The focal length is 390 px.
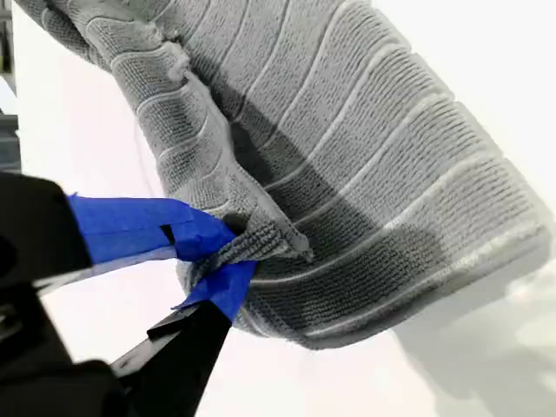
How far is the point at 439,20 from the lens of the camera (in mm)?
143

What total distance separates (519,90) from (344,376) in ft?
0.49

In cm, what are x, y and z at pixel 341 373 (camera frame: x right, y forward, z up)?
(3.1, 20.1, -8.4)

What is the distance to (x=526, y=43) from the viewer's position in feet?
0.42

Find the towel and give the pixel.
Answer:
(364, 155)

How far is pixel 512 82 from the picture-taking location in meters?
0.13

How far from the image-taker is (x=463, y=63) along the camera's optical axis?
14.0 centimetres

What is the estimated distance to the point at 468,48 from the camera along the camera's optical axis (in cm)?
13.8

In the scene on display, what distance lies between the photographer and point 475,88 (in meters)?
0.14

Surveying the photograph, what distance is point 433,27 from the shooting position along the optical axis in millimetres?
144

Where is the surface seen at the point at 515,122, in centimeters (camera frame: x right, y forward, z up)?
(7.9, 13.3, 2.9)

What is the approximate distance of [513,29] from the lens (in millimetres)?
129
